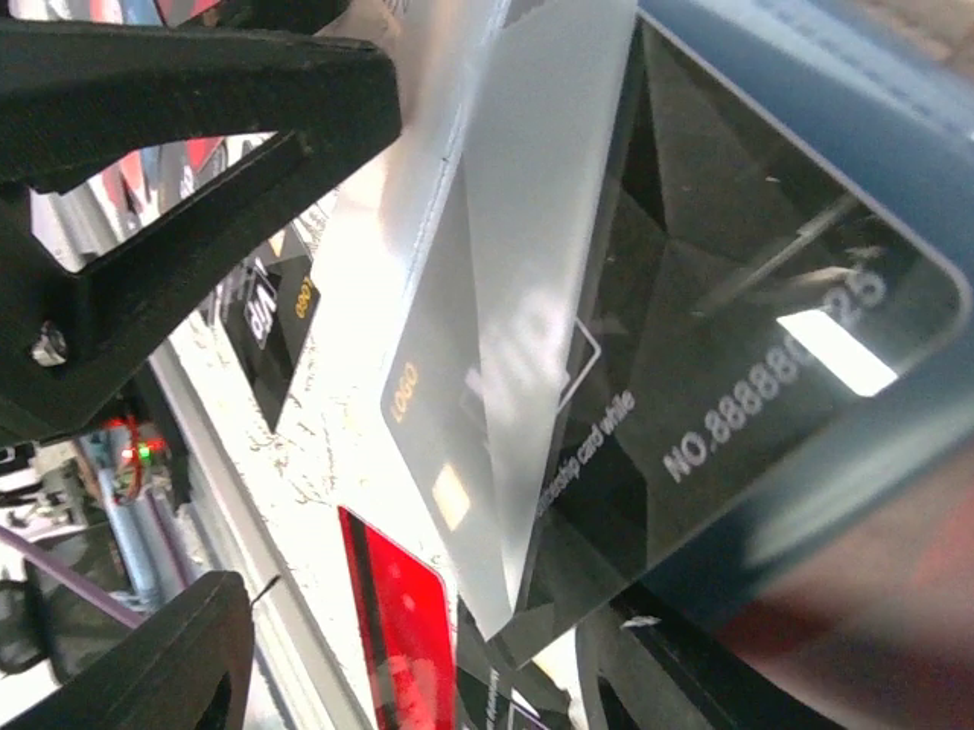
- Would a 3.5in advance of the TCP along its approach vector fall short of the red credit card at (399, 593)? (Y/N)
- N
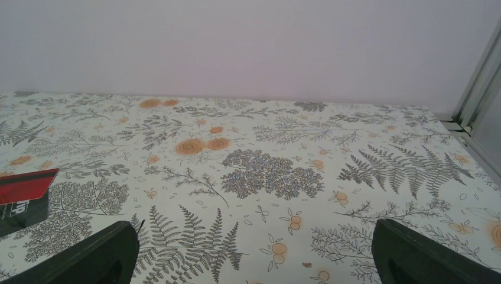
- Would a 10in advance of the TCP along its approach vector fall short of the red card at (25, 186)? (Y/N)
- N
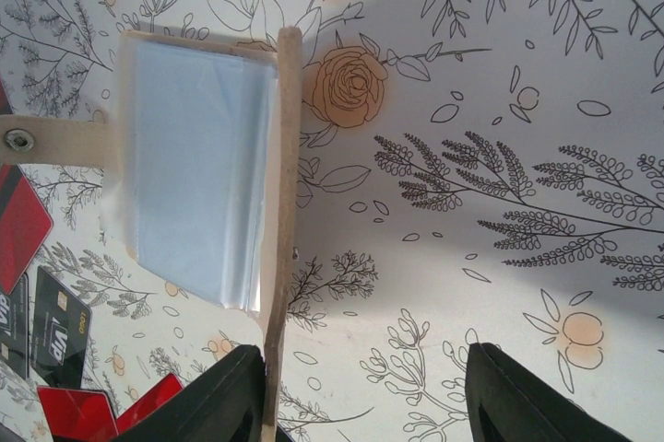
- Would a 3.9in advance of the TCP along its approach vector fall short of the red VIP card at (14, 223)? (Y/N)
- Y
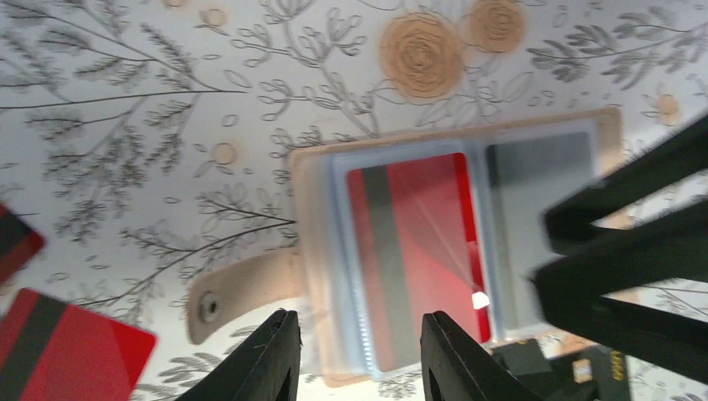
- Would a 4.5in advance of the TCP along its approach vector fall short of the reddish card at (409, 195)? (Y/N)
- N
